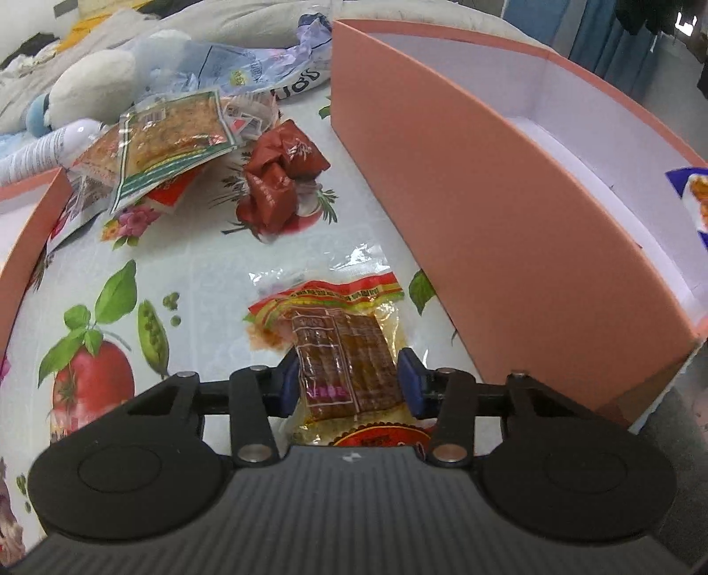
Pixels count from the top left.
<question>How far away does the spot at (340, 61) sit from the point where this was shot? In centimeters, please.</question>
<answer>approx. 24.6cm</answer>
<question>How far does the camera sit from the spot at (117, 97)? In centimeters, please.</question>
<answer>approx. 26.6cm</answer>
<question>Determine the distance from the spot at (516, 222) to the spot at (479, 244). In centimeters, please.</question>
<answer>approx. 2.9cm</answer>
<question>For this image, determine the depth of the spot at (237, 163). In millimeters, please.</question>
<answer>approx. 275mm</answer>
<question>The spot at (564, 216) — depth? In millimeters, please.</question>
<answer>approx. 92mm</answer>
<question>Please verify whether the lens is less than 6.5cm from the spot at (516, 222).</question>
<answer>no</answer>
